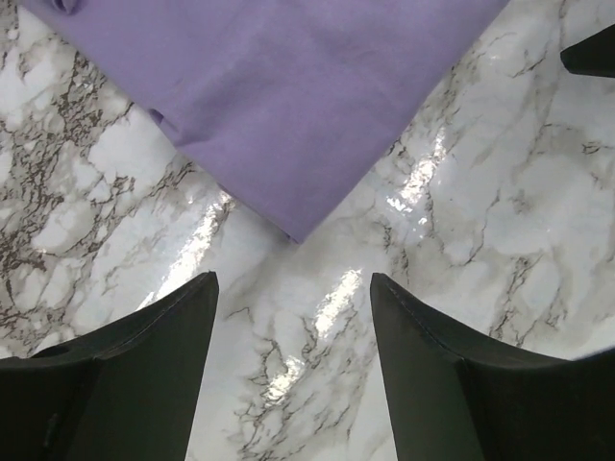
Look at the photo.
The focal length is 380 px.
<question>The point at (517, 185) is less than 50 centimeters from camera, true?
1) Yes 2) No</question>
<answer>1</answer>
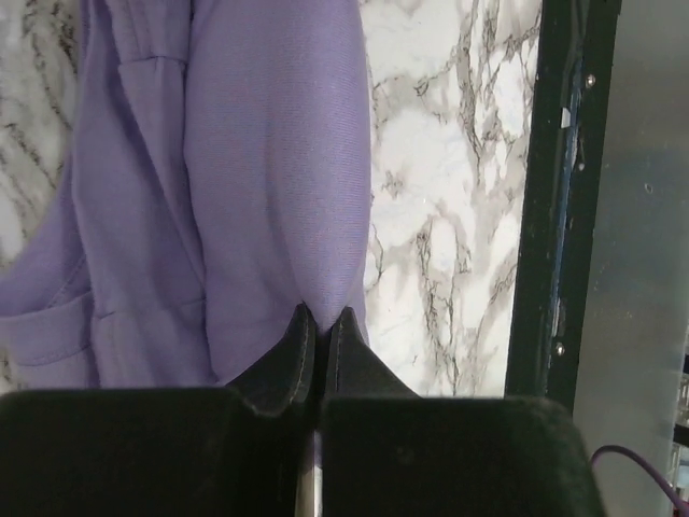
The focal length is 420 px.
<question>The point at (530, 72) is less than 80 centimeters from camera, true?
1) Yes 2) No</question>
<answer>1</answer>
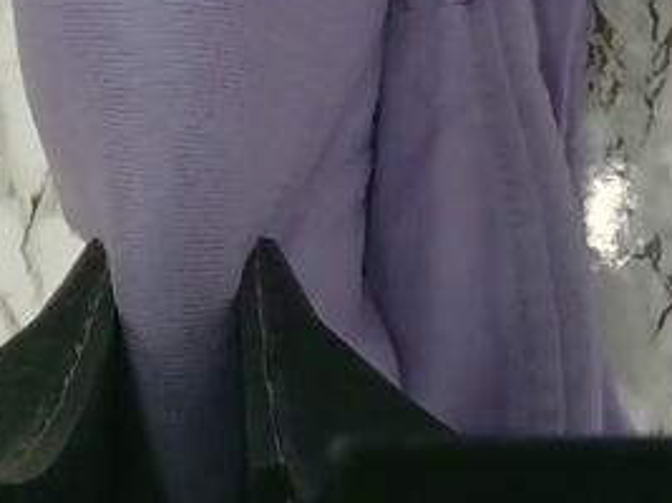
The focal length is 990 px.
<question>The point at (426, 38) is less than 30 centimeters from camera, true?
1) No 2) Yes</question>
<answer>2</answer>
